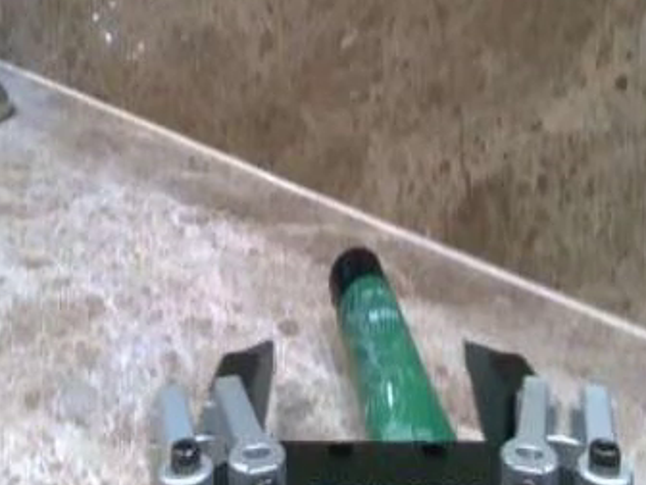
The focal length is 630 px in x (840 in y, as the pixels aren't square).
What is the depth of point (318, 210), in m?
0.34
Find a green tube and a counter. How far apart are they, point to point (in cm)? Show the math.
Green tube: pixel (385, 351), depth ≈ 22.9 cm
Counter: pixel (66, 274), depth ≈ 27.8 cm
Gap in the image plane ≈ 13.9 cm
Depth gap = 27.8 − 22.9 = 4.9 cm
Straight-line distance = √(gap in the image plane² + depth gap²) = √(13.9² + 4.9²) = 14.7 cm
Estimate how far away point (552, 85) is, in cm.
28.2
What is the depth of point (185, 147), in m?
0.39
